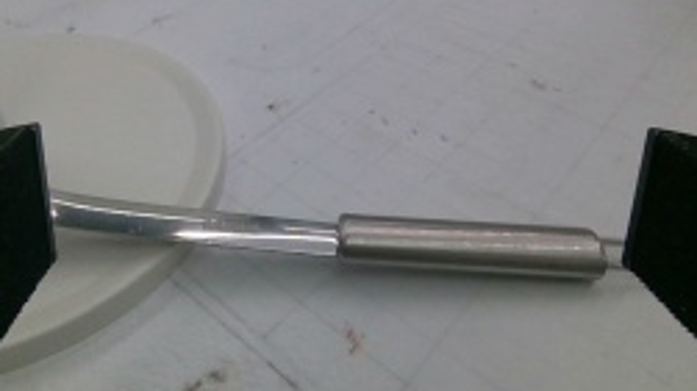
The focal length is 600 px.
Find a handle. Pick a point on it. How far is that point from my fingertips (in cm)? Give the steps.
Where the fingertips would meet: at (329, 156), depth: about 11.4 cm
Handle: at (431, 245), depth: about 22.9 cm
Forward = object depth - fingertip depth = 22.9 - 11.4 = 11.5 cm
Right of the fingertips: about 4.9 cm
Down from the fingertips: about 4.2 cm
Total distance = sqrt(forward^2 + right^2 + down^2) = sqrt(11.5^2 + 4.9^2 + 4.2^2) = 13.2 cm
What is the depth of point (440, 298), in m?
0.229
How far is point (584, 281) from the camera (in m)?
0.234
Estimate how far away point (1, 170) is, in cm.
7.6
